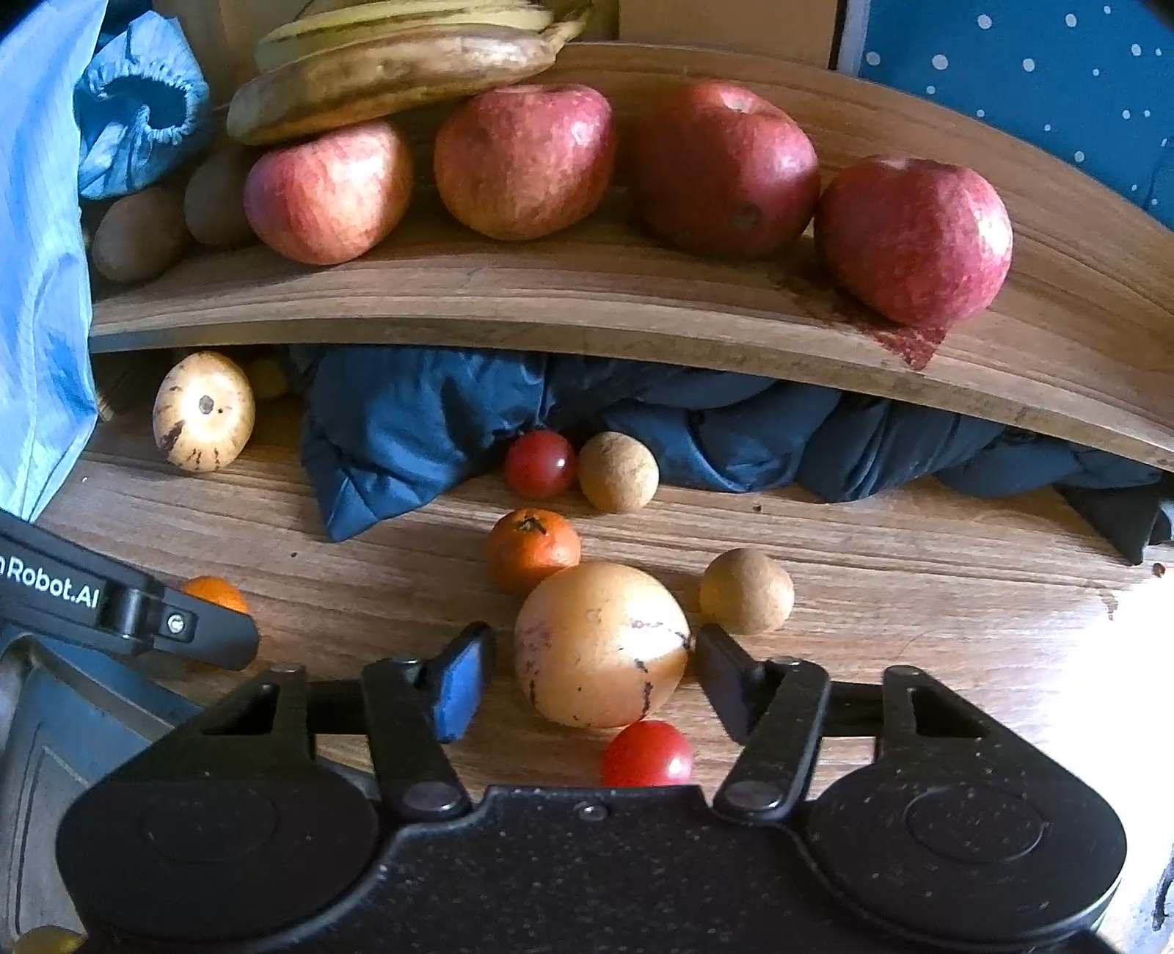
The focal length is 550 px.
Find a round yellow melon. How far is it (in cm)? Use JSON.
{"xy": [602, 641], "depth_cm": 13.1}
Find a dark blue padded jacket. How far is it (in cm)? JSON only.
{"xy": [411, 434], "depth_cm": 18.2}
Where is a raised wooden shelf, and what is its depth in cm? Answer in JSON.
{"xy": [587, 307], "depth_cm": 15.9}
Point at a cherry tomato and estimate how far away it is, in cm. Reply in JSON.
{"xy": [648, 751], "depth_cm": 12.9}
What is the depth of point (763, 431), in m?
0.18
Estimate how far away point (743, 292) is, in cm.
16.4
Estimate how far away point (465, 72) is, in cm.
12.5
